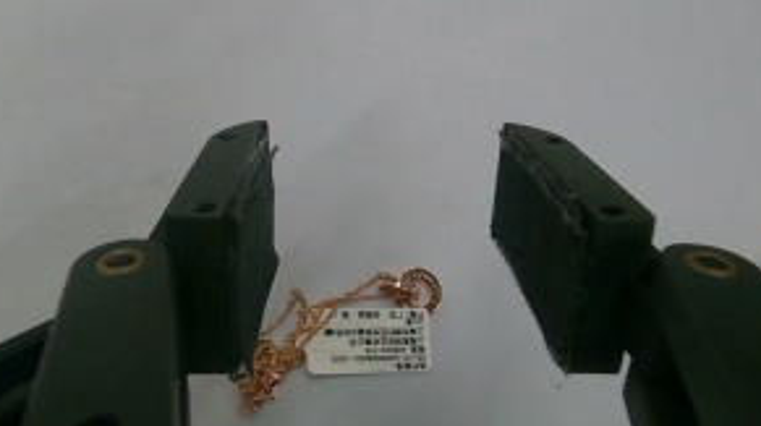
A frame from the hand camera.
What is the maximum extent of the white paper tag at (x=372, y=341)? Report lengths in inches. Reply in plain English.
It's about 1 inch long.
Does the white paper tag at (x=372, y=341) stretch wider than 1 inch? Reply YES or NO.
NO
